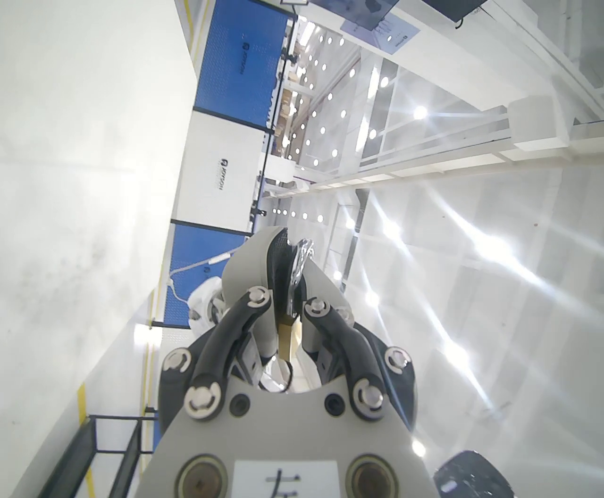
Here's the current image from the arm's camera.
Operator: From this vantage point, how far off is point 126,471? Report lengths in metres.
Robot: It's about 1.462 metres away.
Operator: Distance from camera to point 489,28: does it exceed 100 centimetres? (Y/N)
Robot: Y
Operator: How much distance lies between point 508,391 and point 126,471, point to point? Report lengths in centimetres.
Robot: My estimate is 728.5 centimetres.
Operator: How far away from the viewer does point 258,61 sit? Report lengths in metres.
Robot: About 2.840 metres from the camera.
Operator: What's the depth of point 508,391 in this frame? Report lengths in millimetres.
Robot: About 4806 millimetres from the camera.
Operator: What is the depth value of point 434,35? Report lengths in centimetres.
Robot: Close to 251.8 centimetres.
